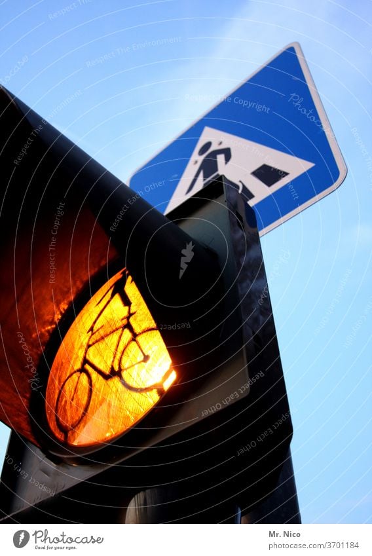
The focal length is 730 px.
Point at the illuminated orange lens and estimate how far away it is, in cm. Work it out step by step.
Location: (107, 367)
Edge pixels: (78, 444), (136, 286)
Size in pixels = √((136 − 78)² + (444 − 286)²) = 168 px
Real size ≈ 18.0 cm
Depth = focal length × real size / size in pixels = 730 × 18.0 / 168 = 78.2 cm
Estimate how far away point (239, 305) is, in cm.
71.4
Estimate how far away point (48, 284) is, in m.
0.791
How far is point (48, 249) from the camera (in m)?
0.765
